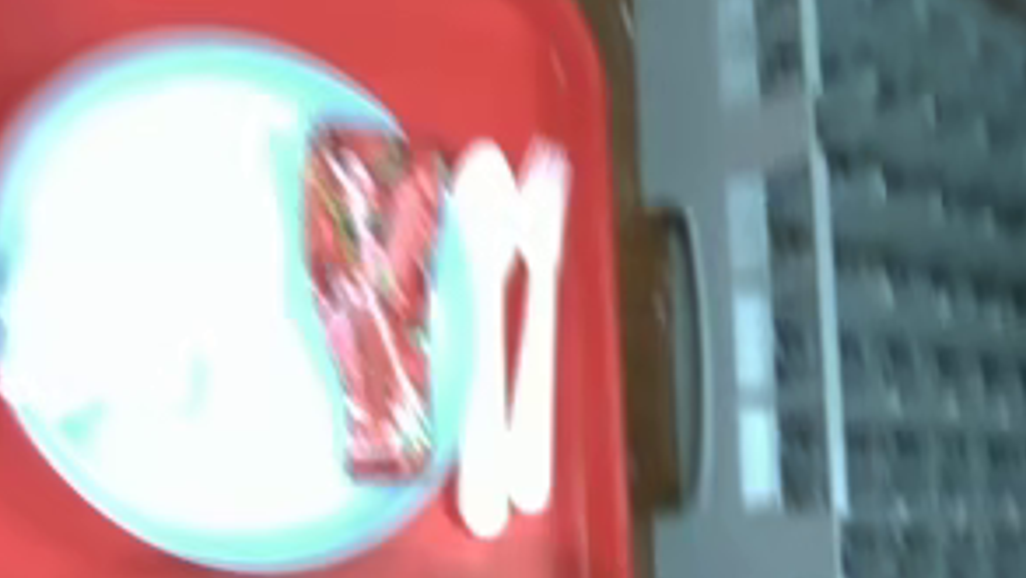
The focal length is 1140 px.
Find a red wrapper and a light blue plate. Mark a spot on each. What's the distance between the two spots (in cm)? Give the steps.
Red wrapper: pixel (376, 180), depth ≈ 43.2 cm
Light blue plate: pixel (190, 443), depth ≈ 38.7 cm
Gap across the image ≈ 11.2 cm
Depth gap = 43.2 − 38.7 = 4.5 cm
Distance = √(gap across the image² + depth gap²) = √(11.2² + 4.5²) = 12.1 cm
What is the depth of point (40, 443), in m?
0.338
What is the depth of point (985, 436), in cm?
67.0
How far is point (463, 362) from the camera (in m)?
0.459
